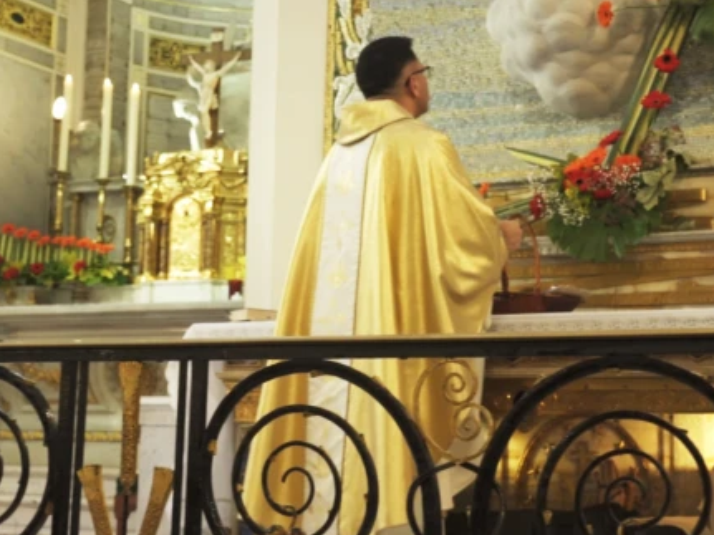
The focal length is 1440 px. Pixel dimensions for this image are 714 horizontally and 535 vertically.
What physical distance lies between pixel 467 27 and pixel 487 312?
249cm

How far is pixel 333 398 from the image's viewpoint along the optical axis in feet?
16.2

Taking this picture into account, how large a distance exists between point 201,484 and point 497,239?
2135 millimetres

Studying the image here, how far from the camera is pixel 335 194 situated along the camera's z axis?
5236mm

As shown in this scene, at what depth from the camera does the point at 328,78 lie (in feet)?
24.5

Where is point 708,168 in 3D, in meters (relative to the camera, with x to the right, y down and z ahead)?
(1.58, -0.45, 6.46)

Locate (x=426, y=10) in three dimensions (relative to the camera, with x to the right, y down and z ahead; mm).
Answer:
(351, -1296, 7264)

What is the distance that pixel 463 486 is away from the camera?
4.88m

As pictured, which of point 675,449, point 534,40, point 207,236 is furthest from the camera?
point 207,236

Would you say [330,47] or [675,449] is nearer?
[675,449]

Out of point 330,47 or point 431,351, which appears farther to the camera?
point 330,47

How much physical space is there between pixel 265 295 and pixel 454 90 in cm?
142

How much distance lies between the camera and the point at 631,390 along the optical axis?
5.25 metres

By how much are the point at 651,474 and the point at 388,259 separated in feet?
4.73

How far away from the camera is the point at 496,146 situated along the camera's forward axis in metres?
6.97

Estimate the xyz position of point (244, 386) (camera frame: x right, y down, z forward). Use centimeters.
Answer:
(-24, 26, 311)

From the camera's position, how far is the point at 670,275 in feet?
20.5

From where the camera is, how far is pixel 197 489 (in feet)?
10.4

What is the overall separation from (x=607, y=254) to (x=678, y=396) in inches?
47.7

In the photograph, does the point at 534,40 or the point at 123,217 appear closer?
the point at 534,40

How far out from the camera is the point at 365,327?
499 cm

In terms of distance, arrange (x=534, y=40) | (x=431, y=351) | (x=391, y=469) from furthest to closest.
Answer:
1. (x=534, y=40)
2. (x=391, y=469)
3. (x=431, y=351)

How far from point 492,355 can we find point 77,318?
21.9 feet
